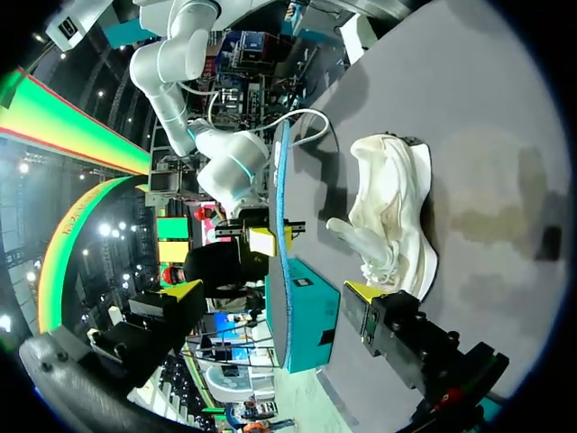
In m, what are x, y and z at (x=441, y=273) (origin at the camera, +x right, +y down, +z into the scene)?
(0.233, 0.085, 0.197)

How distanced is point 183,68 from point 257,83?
262.5 centimetres

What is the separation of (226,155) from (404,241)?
37.8cm

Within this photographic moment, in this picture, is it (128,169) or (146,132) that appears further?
(146,132)

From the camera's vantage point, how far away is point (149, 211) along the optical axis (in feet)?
19.633

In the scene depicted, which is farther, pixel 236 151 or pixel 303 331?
pixel 303 331

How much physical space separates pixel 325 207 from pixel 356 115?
0.282 meters

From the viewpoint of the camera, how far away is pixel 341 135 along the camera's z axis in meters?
0.459

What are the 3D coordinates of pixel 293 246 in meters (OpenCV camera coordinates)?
(0.053, 0.141, 0.862)

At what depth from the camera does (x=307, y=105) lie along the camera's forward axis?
7.588 feet

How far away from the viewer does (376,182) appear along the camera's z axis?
27.4cm

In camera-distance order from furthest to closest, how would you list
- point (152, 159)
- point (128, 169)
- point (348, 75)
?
point (128, 169) > point (152, 159) > point (348, 75)

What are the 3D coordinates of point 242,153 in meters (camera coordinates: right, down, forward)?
(-0.085, -0.136, 0.400)

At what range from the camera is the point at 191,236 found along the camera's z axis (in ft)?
21.458

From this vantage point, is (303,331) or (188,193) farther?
(188,193)

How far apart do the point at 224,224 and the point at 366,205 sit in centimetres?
21.4

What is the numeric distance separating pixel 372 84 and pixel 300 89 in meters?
2.778

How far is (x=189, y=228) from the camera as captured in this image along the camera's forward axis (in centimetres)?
651.3

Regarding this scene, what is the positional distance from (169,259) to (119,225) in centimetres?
248.6

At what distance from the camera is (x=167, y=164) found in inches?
79.30

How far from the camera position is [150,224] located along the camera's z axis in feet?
19.746

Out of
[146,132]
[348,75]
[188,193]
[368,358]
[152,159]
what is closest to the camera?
[368,358]

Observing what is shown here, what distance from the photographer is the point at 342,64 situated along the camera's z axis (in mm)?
1432
